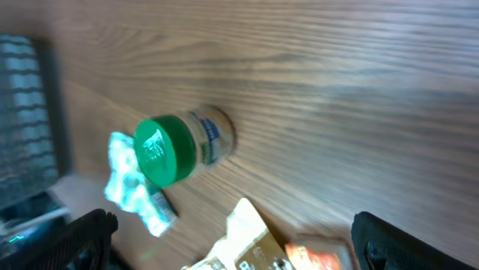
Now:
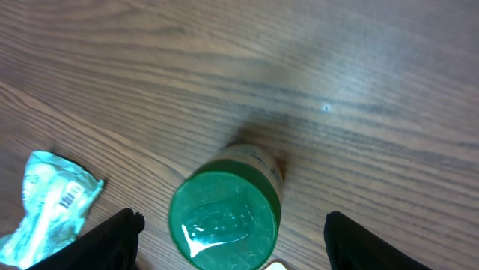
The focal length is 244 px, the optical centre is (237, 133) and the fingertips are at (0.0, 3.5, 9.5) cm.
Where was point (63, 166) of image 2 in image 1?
[126, 140]
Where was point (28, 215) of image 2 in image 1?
[113, 171]
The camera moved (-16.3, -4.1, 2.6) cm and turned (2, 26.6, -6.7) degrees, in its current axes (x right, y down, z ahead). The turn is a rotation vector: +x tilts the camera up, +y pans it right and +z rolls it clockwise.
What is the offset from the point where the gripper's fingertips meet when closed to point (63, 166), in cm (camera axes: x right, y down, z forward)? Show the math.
Match in image 1: (126, 140)
Lens distortion: small
Without the rotation = (126, 140) rotated by (-2, -26.6, 6.7) degrees = (-66, 126)
Shift in x = -66 − 63 = -129 px
Pixels from centre = -66 − 237 = -303 px
Depth = (focal length × move right − pixels from centre × move ahead) / shift = (244 × (-16.3) − (-303) × 2.6) / (-129) = (-3977.2 − (-787.8)) / (-129) = -3189.4 / (-129) = 24.7 cm
Right of the camera ≈ -17.8 cm
Down from the camera ≈ 3.4 cm
Offset = (right, down, depth) − fingertips = (-17.8, 3.4, 24.7) − (0.0, 3.5, 9.5) = (-17.8, -0.1, 15.2) cm
Would the fingertips close on that exact spot? no
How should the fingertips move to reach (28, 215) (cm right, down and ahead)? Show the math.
Match in image 1: (113, 171)
Lens distortion: small
Without the rotation = (113, 171) rotated by (-2, -26.6, 6.7) degrees = (-102, 170)
Shift in x = -102 − 28 = -130 px
Pixels from centre = -102 − 237 = -339 px
Depth = (focal length × move right − pixels from centre × move ahead) / shift = (244 × (-16.3) − (-339) × 2.6) / (-130) = (-3977.2 − (-881.4)) / (-130) = -3095.8 / (-130) = 23.8 cm
Right of the camera ≈ -20.6 cm
Down from the camera ≈ 8.1 cm
Offset = (right, down, depth) − fingertips = (-20.6, 8.1, 23.8) − (0.0, 3.5, 9.5) = (-20.6, 4.6, 14.3) cm
Would the fingertips close on that exact spot? no
